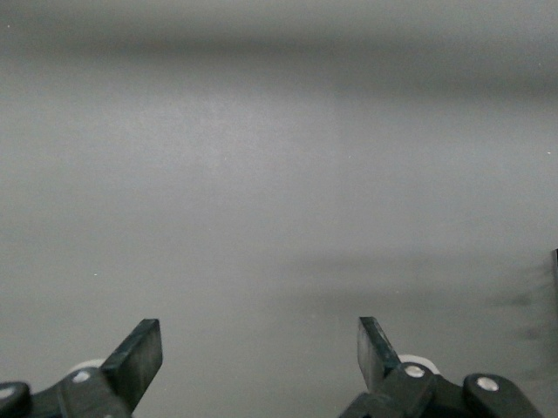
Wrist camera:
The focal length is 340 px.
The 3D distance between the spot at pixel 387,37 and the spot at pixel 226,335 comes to 0.60 m.
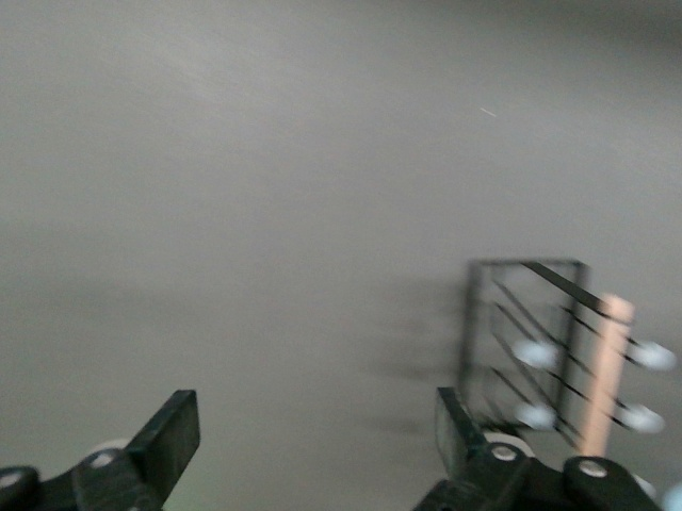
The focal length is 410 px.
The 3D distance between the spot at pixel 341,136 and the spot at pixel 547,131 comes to 0.24 m.
